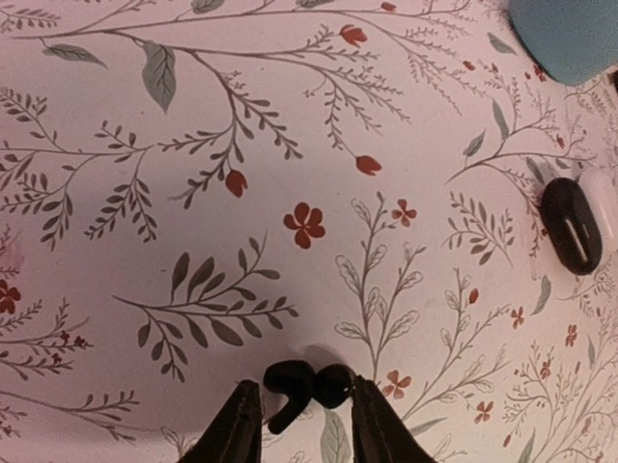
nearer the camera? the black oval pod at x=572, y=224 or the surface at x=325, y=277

It's the surface at x=325, y=277.

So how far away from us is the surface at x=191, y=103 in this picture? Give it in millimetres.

The camera is 124 mm from the surface at x=191, y=103.

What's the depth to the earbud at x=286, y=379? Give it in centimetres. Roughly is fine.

Roughly 11 cm.

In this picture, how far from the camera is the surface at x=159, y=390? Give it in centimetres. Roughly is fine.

Its depth is about 10 cm.

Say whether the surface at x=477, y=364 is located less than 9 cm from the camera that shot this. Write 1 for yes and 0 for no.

0

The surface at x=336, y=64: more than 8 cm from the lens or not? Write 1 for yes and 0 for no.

1

